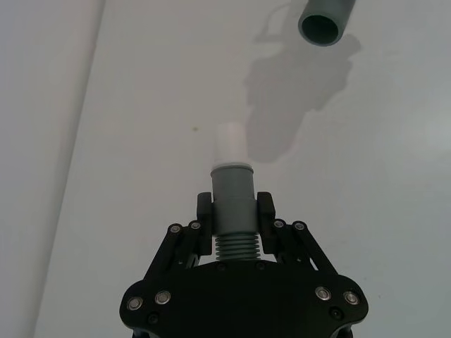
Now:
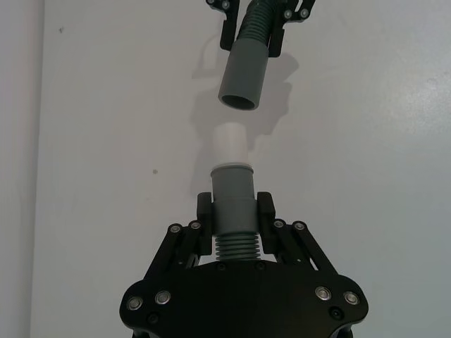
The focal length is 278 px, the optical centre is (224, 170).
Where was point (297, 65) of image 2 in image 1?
[359, 46]
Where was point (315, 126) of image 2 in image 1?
[368, 106]
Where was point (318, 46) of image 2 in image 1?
[386, 33]
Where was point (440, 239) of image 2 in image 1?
out of view
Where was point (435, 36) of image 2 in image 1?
out of view
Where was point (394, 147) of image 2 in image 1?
out of view
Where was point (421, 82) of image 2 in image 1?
out of view
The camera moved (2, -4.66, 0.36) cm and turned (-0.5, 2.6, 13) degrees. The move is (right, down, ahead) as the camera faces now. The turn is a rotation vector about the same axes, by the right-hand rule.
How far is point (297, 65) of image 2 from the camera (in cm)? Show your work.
In image 1: (359, 46)
Lens distortion: small
With the camera's turn undone = (359, 46) rotated by (0.5, -2.6, -13) degrees = (313, 20)
Disparity in y = 20 - 65 = -45 px
Pixels from centre = 20 - 170 = -150 px
Depth = (focal length * move down - pixels from centre * move ahead) / disparity = (278 * (-4.66) - (-150) * 0.36) / (-45) = (-1295.48 - (-54)) / (-45) = -1241.48 / (-45) = 27.6 cm
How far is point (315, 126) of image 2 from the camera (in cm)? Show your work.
In image 1: (368, 106)
Lens distortion: small
With the camera's turn undone = (368, 106) rotated by (0.5, -2.6, -13) degrees = (335, 76)
Disparity in y = 76 - 126 = -50 px
Pixels from centre = 76 - 170 = -94 px
Depth = (focal length * move down - pixels from centre * move ahead) / disparity = (278 * (-4.66) - (-94) * 0.36) / (-50) = (-1295.48 - (-33.84)) / (-50) = -1261.64 / (-50) = 25.2 cm
